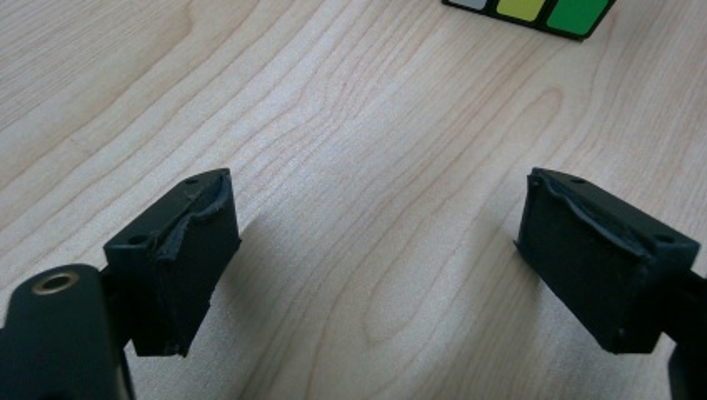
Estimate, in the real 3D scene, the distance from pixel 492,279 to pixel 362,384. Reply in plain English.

Pixel 492,279 and pixel 362,384 sit about 4.3 cm from each other.

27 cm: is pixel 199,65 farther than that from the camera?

No

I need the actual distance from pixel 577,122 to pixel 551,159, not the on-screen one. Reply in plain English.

From pixel 577,122 to pixel 551,159 it is 1.8 cm.

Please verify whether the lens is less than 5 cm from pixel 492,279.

No

